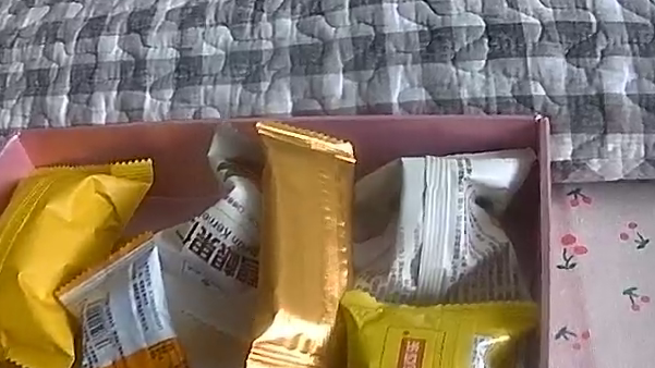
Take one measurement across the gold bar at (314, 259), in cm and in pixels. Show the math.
True size ≈ 3.2 cm
Opposite edges: (260, 256), (350, 261)
Apparent size = √((350 - 260)² + (261 - 256)²) = 90 px
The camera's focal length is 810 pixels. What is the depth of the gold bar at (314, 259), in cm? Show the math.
Depth = focal length × true size / apparent size = 810 × 3.2 / 90 = 28.8 cm
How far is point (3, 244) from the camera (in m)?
0.310
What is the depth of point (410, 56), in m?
0.355
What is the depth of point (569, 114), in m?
0.333
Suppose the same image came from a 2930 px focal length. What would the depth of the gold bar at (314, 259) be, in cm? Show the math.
Depth = focal length × true size / apparent size = 2930 × 3.2 / 90 = 104.2 cm
